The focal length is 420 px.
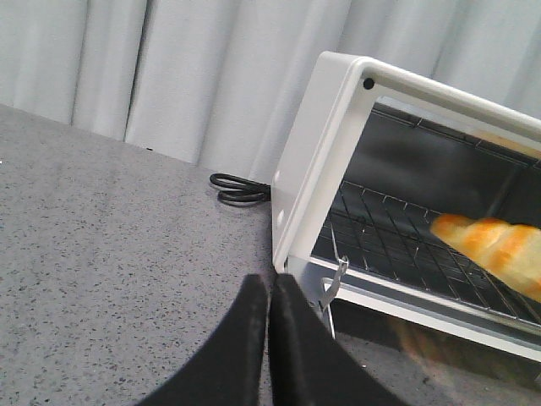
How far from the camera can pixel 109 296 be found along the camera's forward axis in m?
0.303

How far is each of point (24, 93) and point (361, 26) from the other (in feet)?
1.571

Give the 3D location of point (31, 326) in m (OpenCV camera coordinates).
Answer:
(-0.146, 0.086, 0.256)

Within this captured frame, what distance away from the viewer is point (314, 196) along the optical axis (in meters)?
0.335

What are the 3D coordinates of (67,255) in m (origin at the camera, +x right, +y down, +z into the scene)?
(-0.161, 0.054, 0.332)

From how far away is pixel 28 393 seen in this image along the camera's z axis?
0.216m

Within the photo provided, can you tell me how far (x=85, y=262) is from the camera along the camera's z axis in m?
0.330

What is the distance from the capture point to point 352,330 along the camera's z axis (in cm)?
36.1

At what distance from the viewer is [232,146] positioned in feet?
2.013

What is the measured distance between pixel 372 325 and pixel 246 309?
12.54 inches

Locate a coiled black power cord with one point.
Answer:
(241, 189)

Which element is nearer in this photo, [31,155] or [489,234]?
[489,234]

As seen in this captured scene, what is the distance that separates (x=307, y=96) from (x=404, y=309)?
258mm

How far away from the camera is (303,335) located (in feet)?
0.264

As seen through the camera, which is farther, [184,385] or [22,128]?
[22,128]

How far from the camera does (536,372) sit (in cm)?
38.1

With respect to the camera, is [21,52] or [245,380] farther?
[21,52]

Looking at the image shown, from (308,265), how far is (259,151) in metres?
0.283
